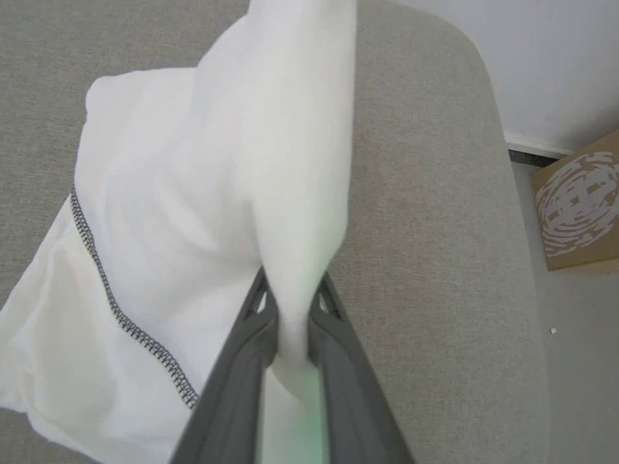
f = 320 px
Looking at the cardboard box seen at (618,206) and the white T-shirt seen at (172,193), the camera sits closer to the white T-shirt.
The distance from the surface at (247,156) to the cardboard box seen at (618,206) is 78.2cm.
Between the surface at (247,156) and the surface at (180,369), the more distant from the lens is the surface at (180,369).
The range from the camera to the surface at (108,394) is 13.7cm.
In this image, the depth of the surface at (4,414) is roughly 14.8cm.
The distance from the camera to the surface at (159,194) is 10.1cm.
